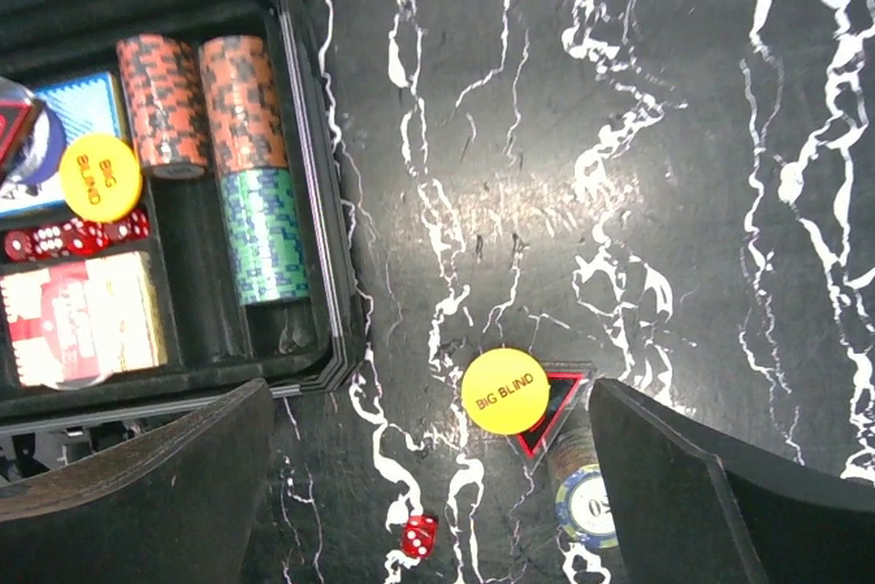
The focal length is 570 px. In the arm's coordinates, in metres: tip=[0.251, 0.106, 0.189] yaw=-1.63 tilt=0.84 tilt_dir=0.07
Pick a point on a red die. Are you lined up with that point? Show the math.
Red die: pixel (417, 536)
Spot straight below the gripper: (469, 335)
Gap right in the picture ≈ -0.032 m
Gap up in the picture ≈ -0.121 m
Picture right, in the arm's axes = (cos(yaw), sin(yaw)) = (cos(-1.63), sin(-1.63)) = (-0.059, -0.998)
Picture up, in the arm's axes = (-sin(yaw), cos(yaw)) = (0.998, -0.059)
Move = gap right × picture right + gap up × picture up = -0.032 × (-0.059, -0.998) + (-0.121) × (0.998, -0.059) = (-0.119, 0.039) m
Target = tip + move = (0.251, 0.106) + (-0.119, 0.039) = (0.132, 0.145) m
Length of the move = √((-0.119)² + 0.039²) = 0.125 m
Lined up (within 0.02 m)? 0.125 ≥ 0.02, so no
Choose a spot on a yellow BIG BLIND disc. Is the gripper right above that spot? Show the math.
Yellow BIG BLIND disc: pixel (506, 386)
Spot straight below the gripper: (469, 335)
Gap right in the picture ≈ 0.022 m
Gap up in the picture ≈ -0.028 m
Picture right, in the arm's axes = (cos(yaw), sin(yaw)) = (cos(-1.63), sin(-1.63)) = (-0.059, -0.998)
Picture up, in the arm's axes = (-sin(yaw), cos(yaw)) = (0.998, -0.059)
Move = gap right × picture right + gap up × picture up = 0.022 × (-0.059, -0.998) + (-0.028) × (0.998, -0.059) = (-0.029, -0.020) m
Target = tip + move = (0.251, 0.106) + (-0.029, -0.020) = (0.222, 0.086) m
Length of the move = √((-0.029)² + (-0.020)²) = 0.035 m
Lined up (within 0.02 m)? 0.035 ≥ 0.02, so no
